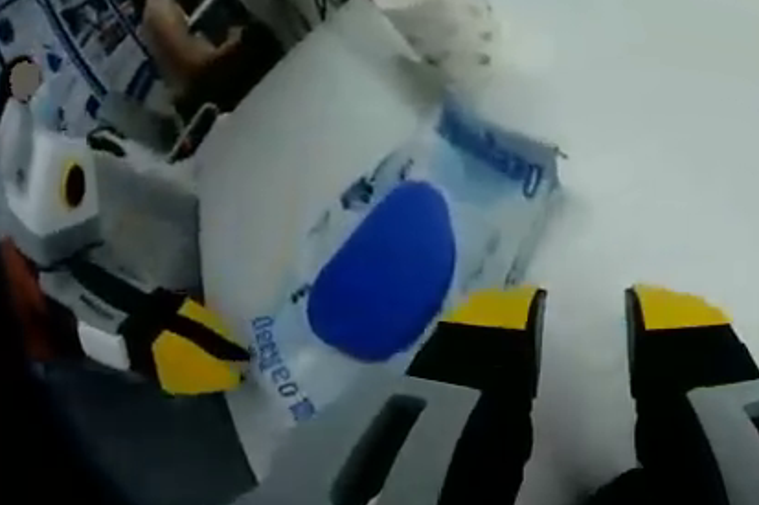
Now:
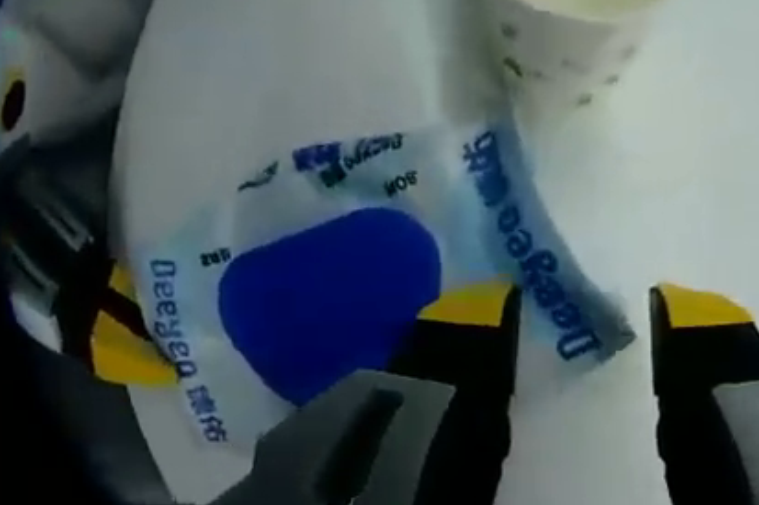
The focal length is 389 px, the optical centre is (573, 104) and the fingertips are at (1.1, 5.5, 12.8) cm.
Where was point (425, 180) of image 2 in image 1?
[420, 157]
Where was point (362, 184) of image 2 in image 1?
[384, 185]
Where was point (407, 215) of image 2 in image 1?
[415, 179]
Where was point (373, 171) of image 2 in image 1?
[387, 173]
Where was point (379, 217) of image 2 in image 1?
[399, 190]
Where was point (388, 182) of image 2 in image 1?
[399, 172]
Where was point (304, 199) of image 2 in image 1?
[351, 217]
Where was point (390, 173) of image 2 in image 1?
[398, 167]
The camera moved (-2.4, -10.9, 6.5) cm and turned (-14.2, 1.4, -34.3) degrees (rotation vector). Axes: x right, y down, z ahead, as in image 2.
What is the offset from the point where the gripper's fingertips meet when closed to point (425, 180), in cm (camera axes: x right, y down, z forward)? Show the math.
Same point in image 1: (420, 157)
Lens distortion: small
With the camera's turn undone = (420, 157) rotated by (14.2, -1.4, 34.3) degrees = (431, -36)
Disparity in y = -36 - 180 = -216 px
Pixels from centre = -36 - 104 = -140 px
Depth = (focal length * move down - pixels from centre * move ahead) / disparity = (389 * (-10.9) - (-140) * 6.5) / (-216) = (-4240.1 - (-910)) / (-216) = -3330.1 / (-216) = 15.4 cm
Right of the camera ~ -6.3 cm
Down from the camera ~ 3.3 cm
From the fingertips = (right, down, depth) - fingertips = (-6.3, 3.3, 15.4) - (1.1, 5.5, 12.8) = (-7.4, -2.2, 2.6) cm
Between the fingers? no
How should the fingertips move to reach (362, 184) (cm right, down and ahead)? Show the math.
Same point in image 1: (384, 185)
Lens distortion: too large to triangulate
Estimated depth ~ 14.1 cm
Right of the camera ~ -8.7 cm
Down from the camera ~ 3.3 cm
From the fingertips = (right, down, depth) - fingertips = (-8.7, 3.3, 14.1) - (1.1, 5.5, 12.8) = (-9.8, -2.2, 1.3) cm
Between the fingers? no
